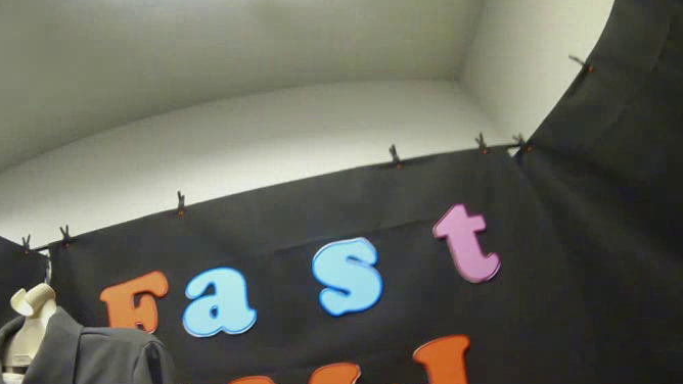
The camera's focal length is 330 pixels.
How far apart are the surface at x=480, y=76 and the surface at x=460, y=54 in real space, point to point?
The distance from the surface at x=480, y=76 to the surface at x=460, y=54 is 0.28 m.
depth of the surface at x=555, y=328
In camera coordinates, the surface at x=555, y=328 has a depth of 0.91 m.
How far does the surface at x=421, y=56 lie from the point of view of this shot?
The picture puts the surface at x=421, y=56 at a depth of 2.35 m.
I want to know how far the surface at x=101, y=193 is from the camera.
Relative to the camera, the surface at x=101, y=193 sits at a depth of 1.72 m.
